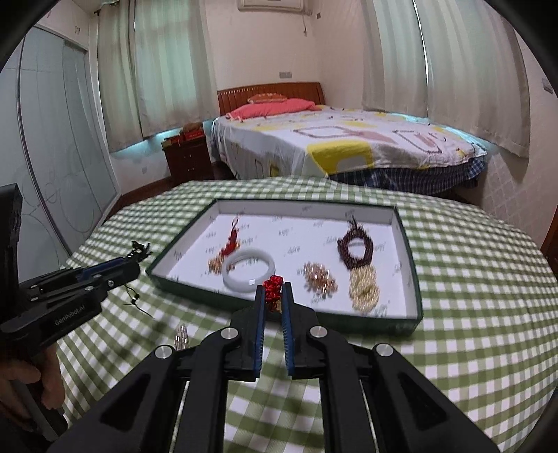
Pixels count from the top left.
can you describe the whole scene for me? it's a bedroom with a bed at the back and curtains at the sides. in front there's a checked surface holding a divided tray with ring-shaped and beaded-looking pieces in it. black equipment pokes in from the left and bottom edges.
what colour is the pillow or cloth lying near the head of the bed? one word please red
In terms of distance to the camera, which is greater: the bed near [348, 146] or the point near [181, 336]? bed
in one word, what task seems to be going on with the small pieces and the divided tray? sorting
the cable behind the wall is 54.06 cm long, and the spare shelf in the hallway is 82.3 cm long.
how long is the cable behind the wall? the cable behind the wall is 54.06 cm long.
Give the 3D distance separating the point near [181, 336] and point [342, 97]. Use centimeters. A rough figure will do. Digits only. 276
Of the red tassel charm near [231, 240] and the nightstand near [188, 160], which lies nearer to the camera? red tassel charm
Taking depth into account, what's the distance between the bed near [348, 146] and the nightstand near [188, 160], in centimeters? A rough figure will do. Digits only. 187
